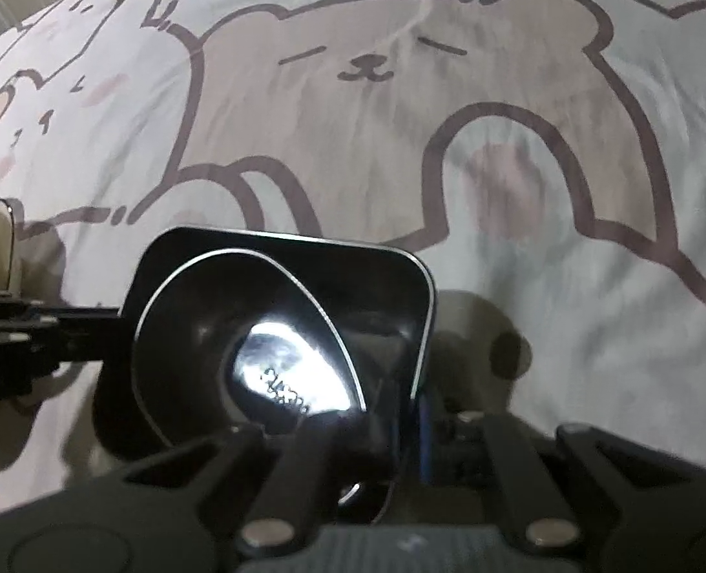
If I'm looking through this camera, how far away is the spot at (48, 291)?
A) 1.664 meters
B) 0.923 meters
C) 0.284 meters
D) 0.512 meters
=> C
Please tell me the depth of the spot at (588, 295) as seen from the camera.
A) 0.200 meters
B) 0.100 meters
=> A
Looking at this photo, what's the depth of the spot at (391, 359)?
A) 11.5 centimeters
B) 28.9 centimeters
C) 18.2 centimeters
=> C
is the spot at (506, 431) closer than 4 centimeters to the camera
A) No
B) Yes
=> A
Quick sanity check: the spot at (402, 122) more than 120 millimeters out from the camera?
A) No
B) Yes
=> B
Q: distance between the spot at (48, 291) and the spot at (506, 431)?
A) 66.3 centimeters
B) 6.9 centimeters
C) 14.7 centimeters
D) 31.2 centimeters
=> D
